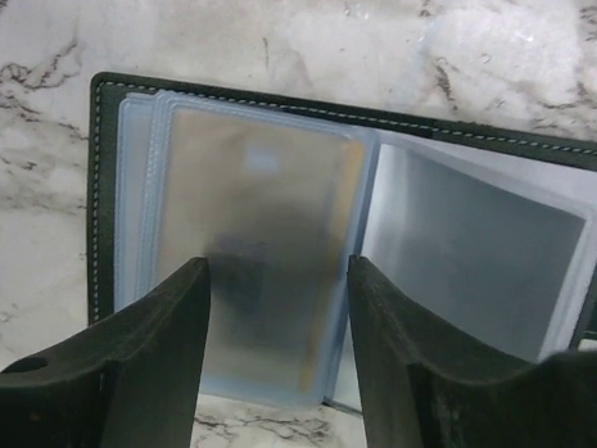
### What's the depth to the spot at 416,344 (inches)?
3 in

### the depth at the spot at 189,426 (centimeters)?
12 cm

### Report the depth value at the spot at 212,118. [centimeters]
14 cm

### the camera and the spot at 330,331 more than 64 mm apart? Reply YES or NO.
YES

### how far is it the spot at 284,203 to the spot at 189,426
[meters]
0.06 m

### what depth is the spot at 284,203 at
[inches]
6 in

